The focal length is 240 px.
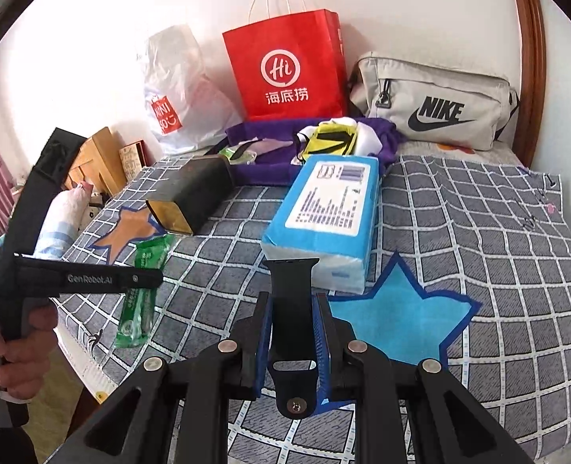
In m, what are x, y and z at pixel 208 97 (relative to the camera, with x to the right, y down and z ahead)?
(-0.177, -0.305, 0.477)

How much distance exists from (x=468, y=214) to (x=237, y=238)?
29.9cm

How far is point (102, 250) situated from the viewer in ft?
1.156

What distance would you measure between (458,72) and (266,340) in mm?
532

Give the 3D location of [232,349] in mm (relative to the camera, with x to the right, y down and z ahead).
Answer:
(-19, 40, 76)

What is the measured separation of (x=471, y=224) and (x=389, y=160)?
0.456 feet

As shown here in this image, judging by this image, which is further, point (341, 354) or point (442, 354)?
point (442, 354)

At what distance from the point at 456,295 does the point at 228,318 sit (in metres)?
0.213

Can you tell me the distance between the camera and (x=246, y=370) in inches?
2.74

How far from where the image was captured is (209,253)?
290 mm

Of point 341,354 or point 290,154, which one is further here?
point 290,154

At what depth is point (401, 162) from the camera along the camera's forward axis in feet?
1.183

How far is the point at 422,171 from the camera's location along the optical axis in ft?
1.076

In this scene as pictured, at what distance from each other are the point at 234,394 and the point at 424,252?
0.230m

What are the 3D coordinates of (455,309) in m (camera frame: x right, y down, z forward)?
(0.146, 0.066, 0.166)

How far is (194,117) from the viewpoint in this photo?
0.483 metres

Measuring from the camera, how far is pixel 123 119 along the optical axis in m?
0.766

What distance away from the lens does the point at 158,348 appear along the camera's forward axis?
0.205 meters

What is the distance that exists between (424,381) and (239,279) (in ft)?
0.707

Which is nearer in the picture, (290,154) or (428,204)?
(428,204)

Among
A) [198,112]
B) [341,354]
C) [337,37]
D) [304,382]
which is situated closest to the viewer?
[341,354]

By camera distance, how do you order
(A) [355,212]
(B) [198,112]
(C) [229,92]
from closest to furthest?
(A) [355,212]
(B) [198,112]
(C) [229,92]

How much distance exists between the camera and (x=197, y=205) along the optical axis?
319 millimetres
